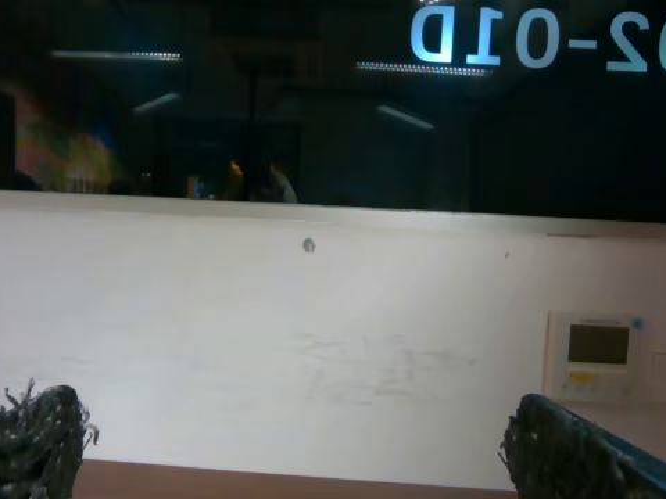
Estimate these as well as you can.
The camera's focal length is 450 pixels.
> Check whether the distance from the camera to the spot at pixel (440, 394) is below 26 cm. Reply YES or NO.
NO
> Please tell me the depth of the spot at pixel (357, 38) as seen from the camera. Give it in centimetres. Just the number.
67.1
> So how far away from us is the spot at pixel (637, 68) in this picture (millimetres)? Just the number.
690
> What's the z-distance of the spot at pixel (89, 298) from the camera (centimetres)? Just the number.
62.6
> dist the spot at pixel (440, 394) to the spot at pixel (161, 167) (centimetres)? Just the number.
52.7
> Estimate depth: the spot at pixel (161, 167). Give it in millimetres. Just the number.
665
